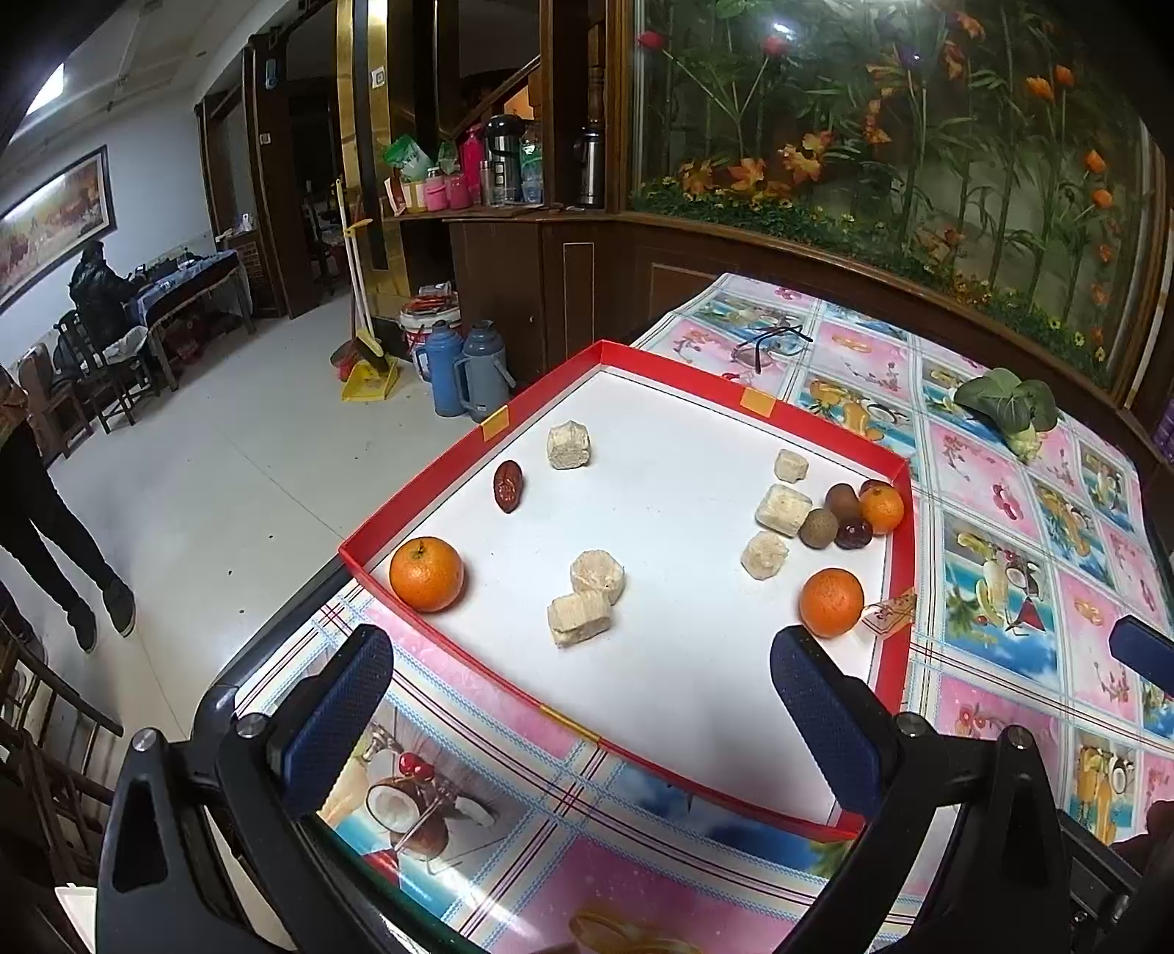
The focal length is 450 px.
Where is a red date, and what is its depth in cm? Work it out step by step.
Pixel: (507, 484)
Edge pixels: (508, 460), (508, 513)
Size in the image = 513 − 460 = 53 px
True size ≈ 3.0 cm
Depth = focal length × true size / size in the image = 450 × 3.0 / 53 = 25.5 cm
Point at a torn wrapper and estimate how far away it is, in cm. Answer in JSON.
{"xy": [890, 610], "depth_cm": 18.0}
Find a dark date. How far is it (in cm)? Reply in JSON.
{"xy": [852, 533], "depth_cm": 23.0}
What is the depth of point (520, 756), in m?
0.16
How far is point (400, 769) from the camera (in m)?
0.15
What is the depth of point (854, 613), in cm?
17.9
